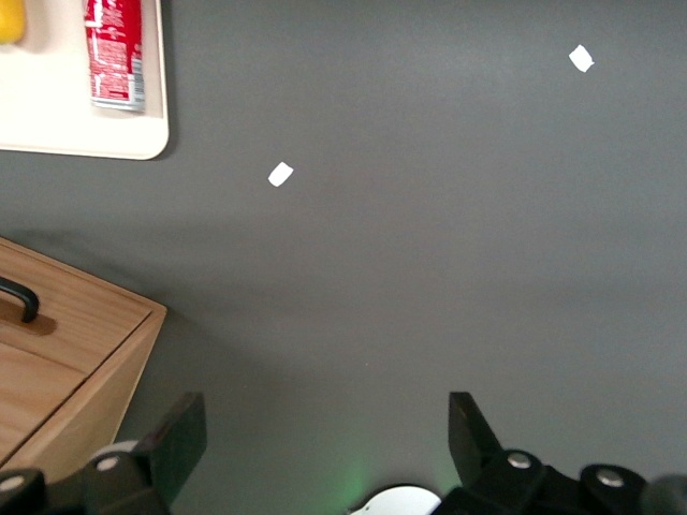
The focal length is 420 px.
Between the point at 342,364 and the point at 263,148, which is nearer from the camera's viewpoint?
the point at 263,148

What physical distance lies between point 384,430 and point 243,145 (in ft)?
1.507

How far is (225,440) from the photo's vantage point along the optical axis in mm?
626

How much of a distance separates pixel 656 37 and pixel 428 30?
0.263 m

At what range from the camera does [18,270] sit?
47.0 cm

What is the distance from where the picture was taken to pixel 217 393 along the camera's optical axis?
59.8cm

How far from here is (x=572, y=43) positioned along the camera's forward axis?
46.8cm

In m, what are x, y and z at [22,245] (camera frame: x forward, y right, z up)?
(0.518, -0.413, 0.016)

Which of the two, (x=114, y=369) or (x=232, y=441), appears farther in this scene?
(x=232, y=441)

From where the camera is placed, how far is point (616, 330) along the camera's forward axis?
1.935 feet

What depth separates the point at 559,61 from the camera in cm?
47.3

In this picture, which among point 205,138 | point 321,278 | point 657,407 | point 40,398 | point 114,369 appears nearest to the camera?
point 40,398

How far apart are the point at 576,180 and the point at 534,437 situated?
40.1 centimetres

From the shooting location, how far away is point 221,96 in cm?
47.2

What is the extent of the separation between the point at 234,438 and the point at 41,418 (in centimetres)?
33.4

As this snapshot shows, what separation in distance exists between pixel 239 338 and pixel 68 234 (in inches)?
9.98

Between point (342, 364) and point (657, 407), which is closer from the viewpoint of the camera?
point (342, 364)

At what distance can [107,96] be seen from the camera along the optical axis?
42.1 cm

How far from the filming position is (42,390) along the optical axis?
1.166 ft

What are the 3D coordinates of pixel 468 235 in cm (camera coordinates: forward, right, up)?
(53.6, 15.5, 2.9)

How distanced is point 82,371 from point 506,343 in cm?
51.9

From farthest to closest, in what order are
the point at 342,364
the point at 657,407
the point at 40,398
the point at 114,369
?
the point at 657,407, the point at 342,364, the point at 114,369, the point at 40,398

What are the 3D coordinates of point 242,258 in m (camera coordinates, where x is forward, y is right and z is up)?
(0.535, -0.138, 0.000)
